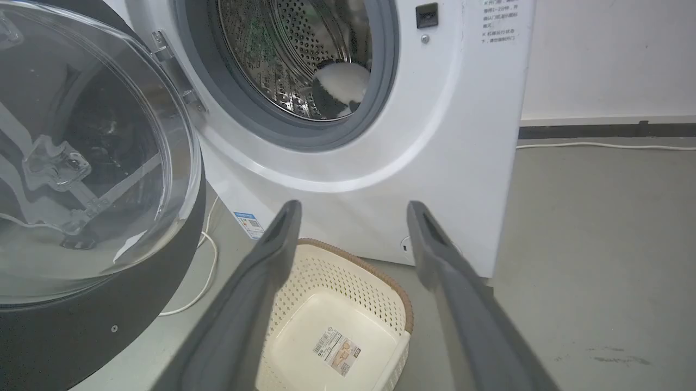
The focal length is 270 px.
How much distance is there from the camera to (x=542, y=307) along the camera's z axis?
470 mm

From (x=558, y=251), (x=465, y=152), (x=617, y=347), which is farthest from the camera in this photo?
(x=558, y=251)

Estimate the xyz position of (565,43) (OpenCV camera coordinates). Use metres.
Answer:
(0.552, -0.379, 0.641)

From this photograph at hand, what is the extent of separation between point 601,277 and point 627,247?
0.099 metres

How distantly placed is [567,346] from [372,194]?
16.01 inches

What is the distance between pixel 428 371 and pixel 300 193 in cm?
39.2

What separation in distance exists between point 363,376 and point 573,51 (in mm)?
890

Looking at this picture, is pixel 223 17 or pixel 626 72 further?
pixel 626 72

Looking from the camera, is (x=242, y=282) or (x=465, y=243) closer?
(x=242, y=282)

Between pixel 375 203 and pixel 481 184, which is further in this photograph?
pixel 375 203

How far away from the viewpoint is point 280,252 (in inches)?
3.32

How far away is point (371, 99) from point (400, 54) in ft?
0.222

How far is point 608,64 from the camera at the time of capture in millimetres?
630

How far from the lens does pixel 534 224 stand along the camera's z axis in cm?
60.0

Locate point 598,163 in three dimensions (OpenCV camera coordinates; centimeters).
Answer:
(66.8, -8.0, 67.7)

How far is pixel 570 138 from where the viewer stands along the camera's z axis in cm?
76.8

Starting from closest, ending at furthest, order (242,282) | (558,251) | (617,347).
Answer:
(242,282) < (617,347) < (558,251)

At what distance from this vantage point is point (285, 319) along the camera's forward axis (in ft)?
1.851

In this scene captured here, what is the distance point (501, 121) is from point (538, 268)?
1.261ft

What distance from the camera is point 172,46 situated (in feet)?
1.379

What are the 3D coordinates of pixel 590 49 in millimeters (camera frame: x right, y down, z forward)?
(607, -358, 626)

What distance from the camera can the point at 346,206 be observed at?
1.664ft

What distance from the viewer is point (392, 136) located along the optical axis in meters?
0.388
